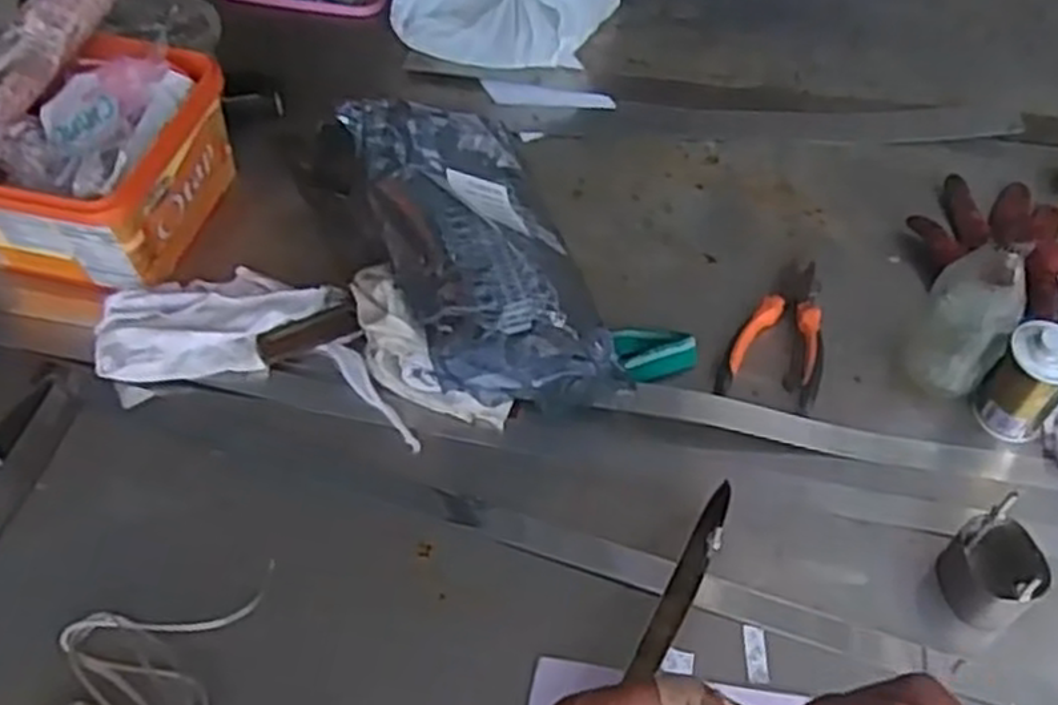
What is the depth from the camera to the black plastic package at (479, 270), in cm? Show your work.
Edge pixels: (401, 100), (546, 404)
Actual size across the line of sight: about 27.4 cm
Apparent size = sqrt((546 - 401)^2 + (404 - 100)^2) = 337 px
Focal length: about 950 px
Depth = focal length * actual size / apparent size = 950 * 27.4 / 337 = 77.2 cm
